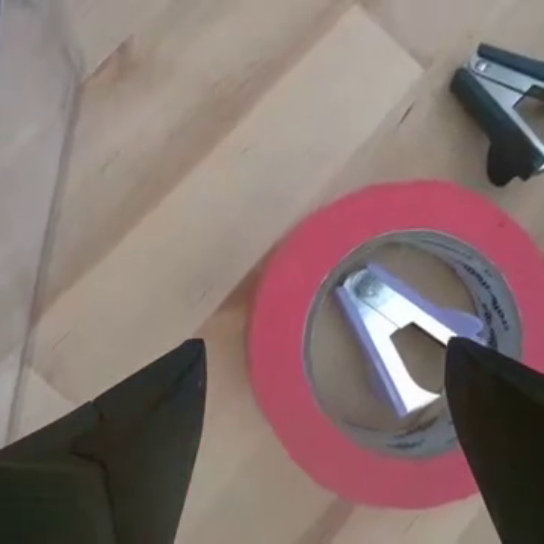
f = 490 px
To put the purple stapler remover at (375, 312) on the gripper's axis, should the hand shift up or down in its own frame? Shift down.
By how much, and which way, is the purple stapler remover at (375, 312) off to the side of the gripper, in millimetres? Best guess: 23 millimetres to the right.
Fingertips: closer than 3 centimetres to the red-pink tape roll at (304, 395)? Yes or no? no
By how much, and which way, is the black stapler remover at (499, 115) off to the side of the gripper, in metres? That's 0.073 metres to the right.
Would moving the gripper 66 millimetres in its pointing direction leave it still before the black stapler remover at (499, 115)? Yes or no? yes
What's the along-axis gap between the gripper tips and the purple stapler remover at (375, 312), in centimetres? I'd say 7.1 centimetres.
